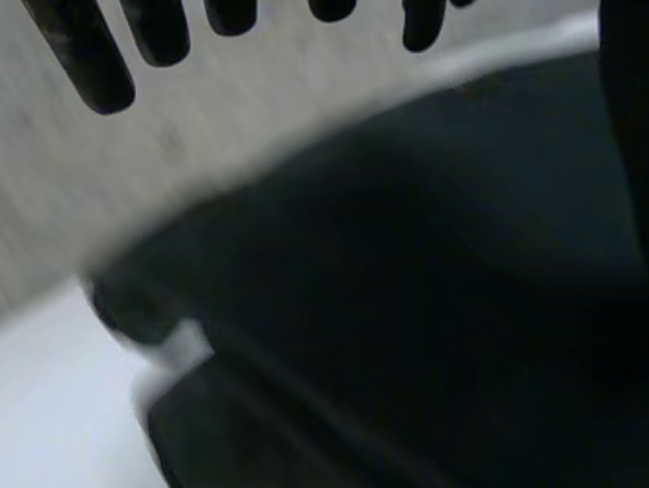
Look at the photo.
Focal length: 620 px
Query: Along the viewing direction, how far away is the surface at <70, 193>? Answer in inches.
Result: 23.1 inches.
Query: I need to know if the surface at <163, 160> is closer than 50 inches to the camera.
Result: Yes.
Query: How far does the surface at <275, 101> lie from the point of view of this shot? Answer in inches.
Result: 27.8 inches.
Query: Quick one: depth of the surface at <22, 179>? Answer in inches.
Result: 22.1 inches.
Query: Depth to the surface at <166, 152>, please. Answer in inches.
Result: 25.1 inches.
Query: How distant is the surface at <166, 152> from the surface at <363, 86>? Answer in inches.
Result: 10.8 inches.
